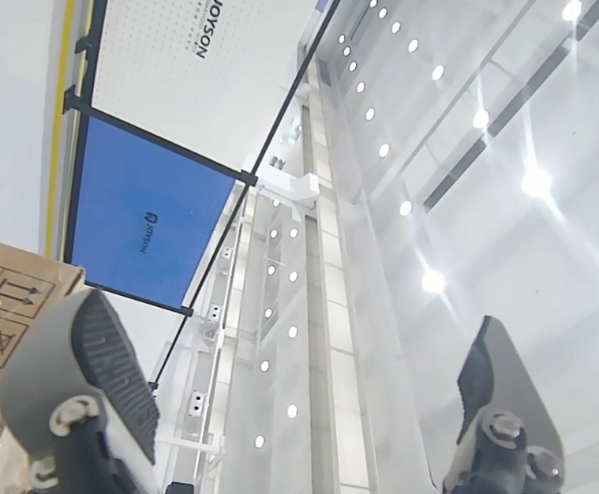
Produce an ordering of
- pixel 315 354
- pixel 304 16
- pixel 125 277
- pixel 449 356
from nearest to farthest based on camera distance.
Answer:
pixel 304 16
pixel 125 277
pixel 449 356
pixel 315 354

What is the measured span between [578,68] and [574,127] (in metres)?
1.24

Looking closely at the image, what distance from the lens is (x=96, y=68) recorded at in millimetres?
2154

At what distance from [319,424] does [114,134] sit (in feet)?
27.86

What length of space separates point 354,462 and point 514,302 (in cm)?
481.8

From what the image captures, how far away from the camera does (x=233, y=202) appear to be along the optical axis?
108.06 inches

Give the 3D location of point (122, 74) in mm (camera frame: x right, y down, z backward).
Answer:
(-977, -949, -2177)

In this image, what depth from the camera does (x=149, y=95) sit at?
224.2 cm

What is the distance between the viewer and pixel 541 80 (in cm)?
816.3

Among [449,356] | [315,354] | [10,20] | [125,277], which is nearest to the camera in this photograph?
[10,20]

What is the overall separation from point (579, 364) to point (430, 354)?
3.05m

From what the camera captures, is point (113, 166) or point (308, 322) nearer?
point (113, 166)

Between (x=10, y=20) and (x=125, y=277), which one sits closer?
(x=10, y=20)

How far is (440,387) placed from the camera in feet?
25.78

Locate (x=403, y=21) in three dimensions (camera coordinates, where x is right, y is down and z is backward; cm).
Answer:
(343.2, -745.0, -1342.5)

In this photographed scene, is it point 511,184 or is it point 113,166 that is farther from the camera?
point 511,184

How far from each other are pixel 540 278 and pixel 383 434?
15.582ft

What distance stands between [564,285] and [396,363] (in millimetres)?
3987

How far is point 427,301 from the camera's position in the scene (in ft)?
29.58

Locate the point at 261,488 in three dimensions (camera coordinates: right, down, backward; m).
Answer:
(-1.004, 6.414, -9.173)

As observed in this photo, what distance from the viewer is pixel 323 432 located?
28.950 feet

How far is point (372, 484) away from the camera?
305.93 inches

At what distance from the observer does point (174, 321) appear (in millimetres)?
3377
